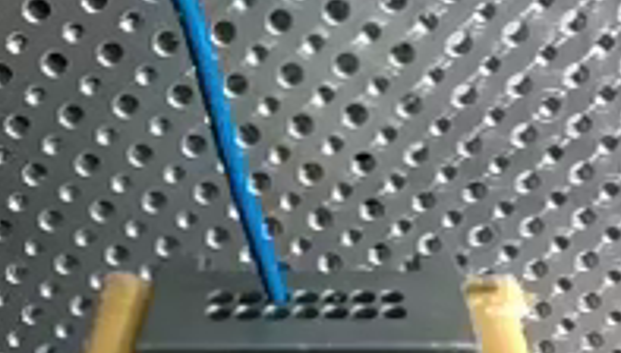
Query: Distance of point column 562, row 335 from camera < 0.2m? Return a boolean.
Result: false
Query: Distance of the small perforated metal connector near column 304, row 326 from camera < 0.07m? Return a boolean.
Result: false
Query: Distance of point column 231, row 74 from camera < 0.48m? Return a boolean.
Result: true
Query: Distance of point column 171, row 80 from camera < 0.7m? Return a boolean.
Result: true
